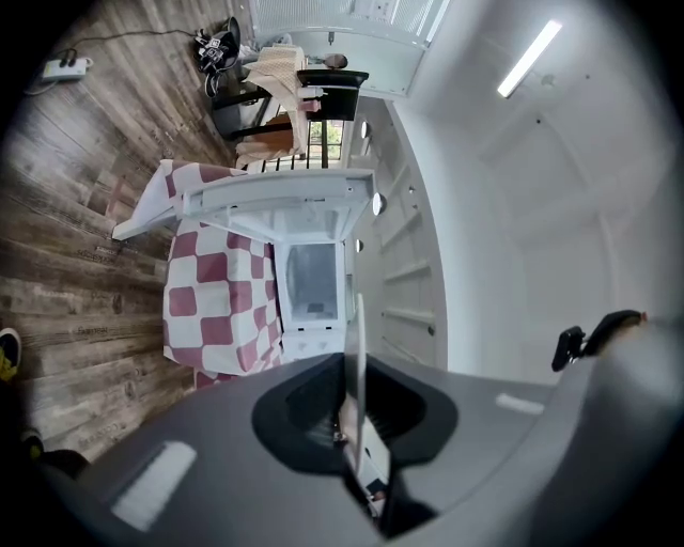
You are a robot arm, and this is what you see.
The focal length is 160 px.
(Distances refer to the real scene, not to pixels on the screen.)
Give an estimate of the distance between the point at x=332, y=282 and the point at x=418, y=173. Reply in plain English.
2.11 m or so.
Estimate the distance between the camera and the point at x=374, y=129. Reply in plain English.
The point at x=374, y=129 sits about 3.70 m away.
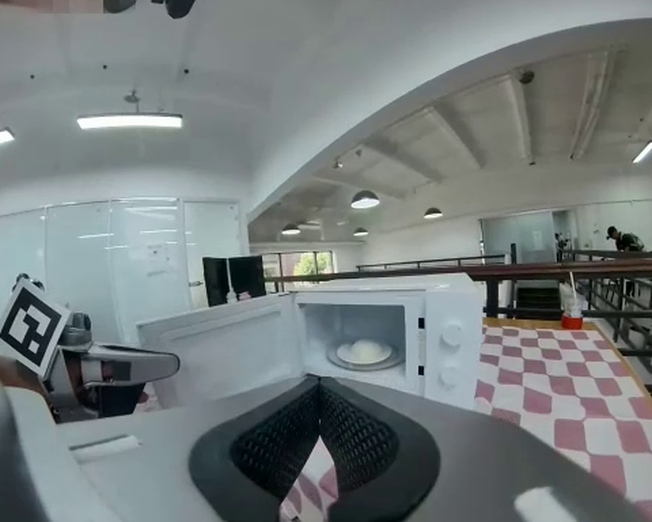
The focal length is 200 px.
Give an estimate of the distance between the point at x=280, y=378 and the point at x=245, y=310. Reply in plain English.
0.21 m or so.
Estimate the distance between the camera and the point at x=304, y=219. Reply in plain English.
The point at x=304, y=219 sits about 5.66 m away.
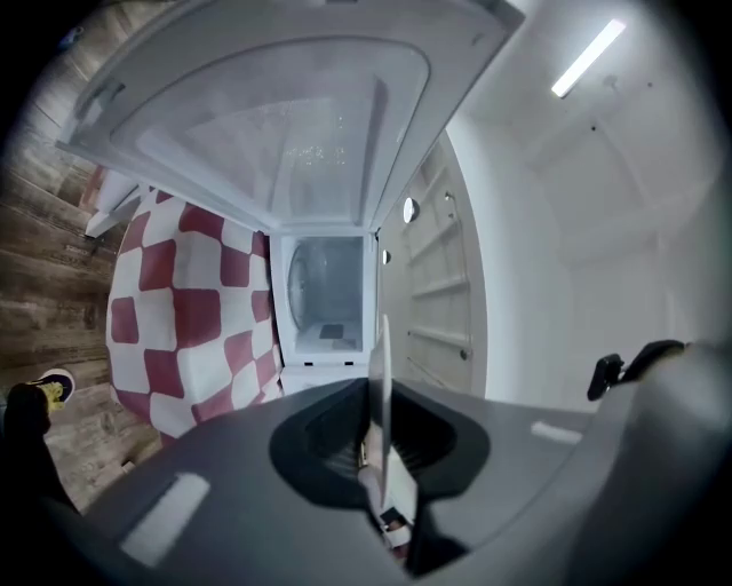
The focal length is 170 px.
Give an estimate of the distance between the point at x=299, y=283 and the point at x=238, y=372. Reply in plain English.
0.28 m or so.
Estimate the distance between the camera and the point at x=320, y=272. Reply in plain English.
The point at x=320, y=272 sits about 0.63 m away.
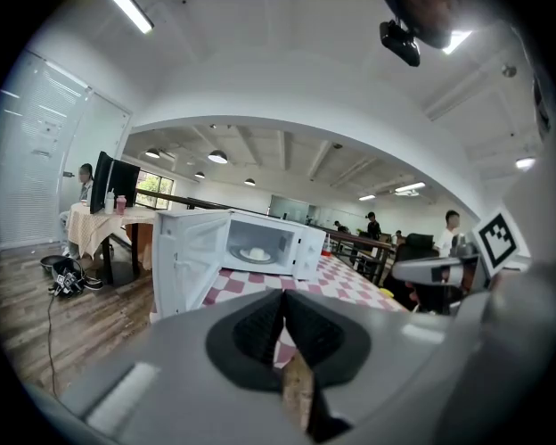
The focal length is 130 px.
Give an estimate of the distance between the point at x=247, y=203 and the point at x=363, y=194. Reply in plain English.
4.77 m or so.
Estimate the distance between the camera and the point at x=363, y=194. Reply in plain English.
The point at x=363, y=194 sits about 5.00 m away.
